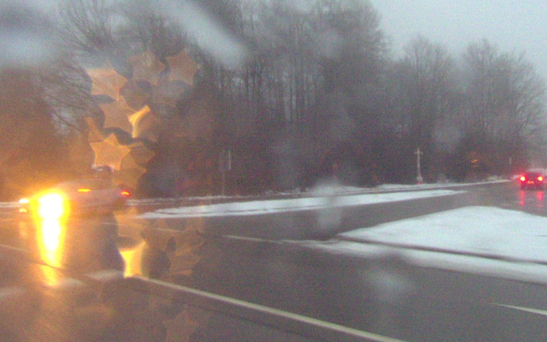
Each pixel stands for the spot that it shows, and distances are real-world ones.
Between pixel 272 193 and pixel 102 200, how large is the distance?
19.7 metres

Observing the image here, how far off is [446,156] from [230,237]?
49.1 metres

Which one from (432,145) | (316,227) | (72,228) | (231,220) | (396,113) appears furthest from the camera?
(432,145)

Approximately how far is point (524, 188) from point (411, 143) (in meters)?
19.8

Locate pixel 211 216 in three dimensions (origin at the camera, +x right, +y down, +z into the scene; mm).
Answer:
(-2265, 1646, 16873)

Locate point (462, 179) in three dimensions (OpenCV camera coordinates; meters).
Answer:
(23.31, 1.01, 53.26)

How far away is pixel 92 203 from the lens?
18.1 meters

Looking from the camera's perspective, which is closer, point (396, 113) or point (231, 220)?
point (396, 113)

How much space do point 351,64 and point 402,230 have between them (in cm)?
835

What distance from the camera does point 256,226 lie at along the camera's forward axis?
43.5 ft

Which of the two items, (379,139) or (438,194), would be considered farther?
(379,139)

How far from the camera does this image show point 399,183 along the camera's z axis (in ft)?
162

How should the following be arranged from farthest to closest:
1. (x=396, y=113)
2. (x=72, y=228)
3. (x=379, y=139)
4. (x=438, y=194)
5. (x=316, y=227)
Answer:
(x=379, y=139), (x=438, y=194), (x=72, y=228), (x=316, y=227), (x=396, y=113)

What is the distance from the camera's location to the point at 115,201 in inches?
753

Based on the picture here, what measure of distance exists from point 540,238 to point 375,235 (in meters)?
3.21

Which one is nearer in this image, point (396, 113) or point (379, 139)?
point (396, 113)

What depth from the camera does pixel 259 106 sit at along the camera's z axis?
38401 millimetres

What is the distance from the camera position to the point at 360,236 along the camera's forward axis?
9.36m

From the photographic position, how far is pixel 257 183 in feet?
129

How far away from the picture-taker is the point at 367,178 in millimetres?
43507

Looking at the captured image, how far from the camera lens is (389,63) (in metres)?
2.00

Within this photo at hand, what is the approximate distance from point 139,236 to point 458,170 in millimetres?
48750

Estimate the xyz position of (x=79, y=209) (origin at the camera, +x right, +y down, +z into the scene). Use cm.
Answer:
(-722, 141, 1764)
